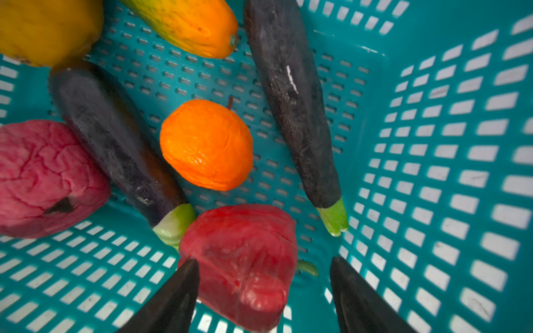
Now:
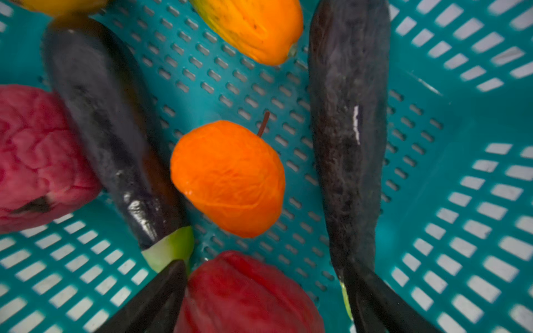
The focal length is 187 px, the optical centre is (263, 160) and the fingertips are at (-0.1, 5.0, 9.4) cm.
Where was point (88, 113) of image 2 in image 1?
[92, 124]
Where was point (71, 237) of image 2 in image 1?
[94, 237]
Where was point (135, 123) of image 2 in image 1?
[127, 125]
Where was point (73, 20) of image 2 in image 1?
[69, 62]
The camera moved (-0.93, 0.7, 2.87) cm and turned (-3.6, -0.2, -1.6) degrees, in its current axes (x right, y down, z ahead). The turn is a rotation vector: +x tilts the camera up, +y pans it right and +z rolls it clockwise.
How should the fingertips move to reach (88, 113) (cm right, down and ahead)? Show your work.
In image 1: (92, 124)
Lens distortion: small
With the camera's turn undone = (92, 124) rotated by (3.6, 0.2, 1.6) degrees = (92, 107)
Parallax in y = 107 - 113 = -6 px, too small to triangulate
Depth ≈ 9.6 cm
Right of the camera = (x - centre x) * depth / focal length = (88 - 263) * 9.6 / 187 = -9.0 cm
Down from the camera = (y - centre y) * depth / focal length = (113 - 160) * 9.6 / 187 = -2.4 cm
From the fingertips = (right, down, depth) - fingertips = (-9.0, -2.4, 9.6) - (-0.1, 5.0, 9.4) = (-8.9, -7.4, 0.2) cm
Would closing now pinch that exact spot? no
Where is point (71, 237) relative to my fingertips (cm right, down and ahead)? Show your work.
In image 1: (94, 237)
Lens distortion: small
With the camera's turn undone = (94, 237) rotated by (3.6, 0.2, 1.6) degrees = (97, 219)
Parallax in x = 97 - 71 = 26 px
Pixels from centre = 97 - 263 = -166 px
Depth = (focal length * move right - pixels from centre * move ahead) / parallax = (187 * (-0.93) - (-166) * 2.87) / 26 = (-173.91 - (-476.42)) / 26 = 302.51 / 26 = 11.6 cm
Right of the camera ≈ -11.9 cm
Down from the camera ≈ 4.5 cm
From the fingertips = (right, down, depth) - fingertips = (-11.9, 4.5, 11.6) - (-0.1, 5.0, 9.4) = (-11.8, -0.5, 2.2) cm
Would closing now pinch that exact spot? no
